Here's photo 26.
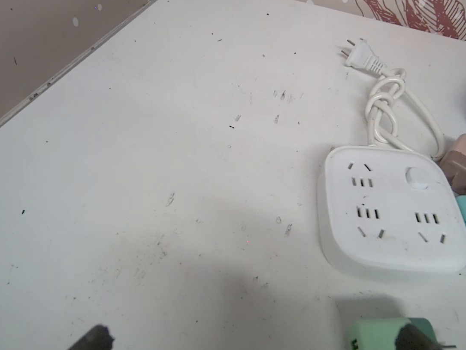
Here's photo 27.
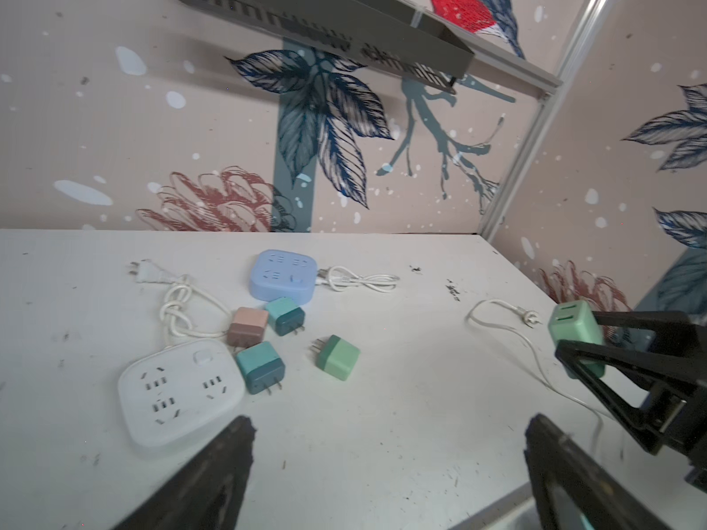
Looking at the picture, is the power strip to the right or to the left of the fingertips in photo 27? left
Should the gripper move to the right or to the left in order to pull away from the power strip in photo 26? left
